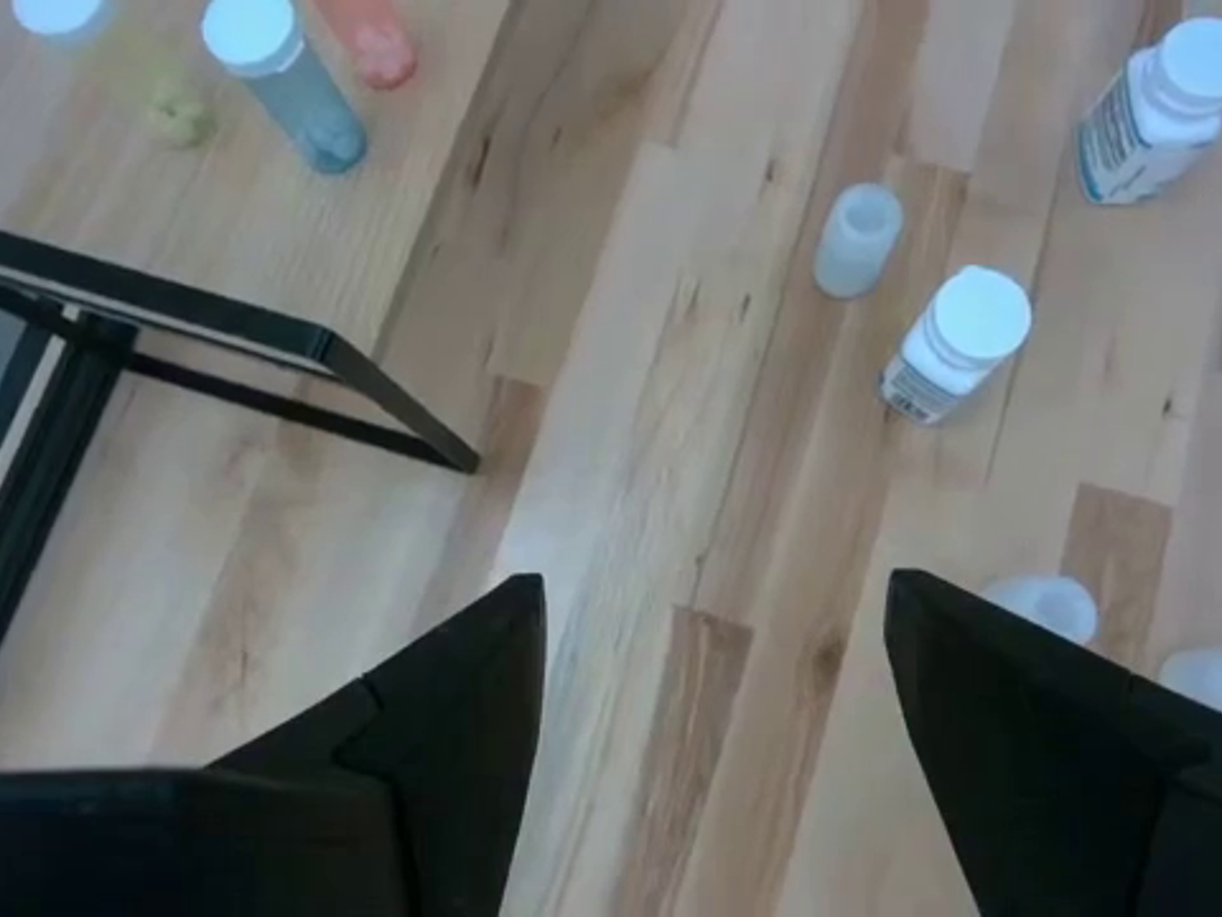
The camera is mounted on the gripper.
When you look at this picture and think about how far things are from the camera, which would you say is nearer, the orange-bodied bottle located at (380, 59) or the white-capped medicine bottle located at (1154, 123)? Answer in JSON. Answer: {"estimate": "orange-bodied bottle"}
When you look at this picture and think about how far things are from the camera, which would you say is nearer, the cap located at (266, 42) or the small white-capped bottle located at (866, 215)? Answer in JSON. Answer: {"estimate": "cap"}
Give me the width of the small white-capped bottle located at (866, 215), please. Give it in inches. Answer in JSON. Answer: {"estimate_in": 1.2}
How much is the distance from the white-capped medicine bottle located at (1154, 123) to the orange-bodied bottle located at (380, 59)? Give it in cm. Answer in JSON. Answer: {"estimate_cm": 33.7}
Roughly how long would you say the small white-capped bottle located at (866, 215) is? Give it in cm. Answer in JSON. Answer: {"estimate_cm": 6.2}
